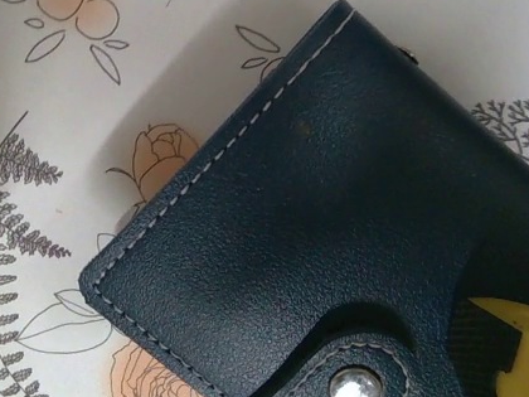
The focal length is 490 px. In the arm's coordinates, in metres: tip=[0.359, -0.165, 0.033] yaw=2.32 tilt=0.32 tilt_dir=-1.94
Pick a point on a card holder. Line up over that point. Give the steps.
Card holder: at (357, 175)
Spot straight below the gripper: (215, 321)
Offset right in the image ~ 0.026 m
Offset up in the image ~ 0.029 m
Image right, in the arm's axes = (cos(yaw), sin(yaw)) = (cos(2.32), sin(2.32)) = (-0.681, 0.732)
Image up, in the arm's axes = (-sin(yaw), cos(yaw)) = (-0.732, -0.681)
Move = offset right * image right + offset up * image up = 0.026 * (-0.681, 0.732) + 0.029 * (-0.732, -0.681) = (-0.039, -0.001) m
Goal = tip + move = (0.359, -0.165) + (-0.039, -0.001) = (0.320, -0.166) m
Length of the move = sqrt((-0.039)**2 + (-0.001)**2) = 0.039 m
Lined up already (within 0.02 m)? 0.039 >= 0.02, so no
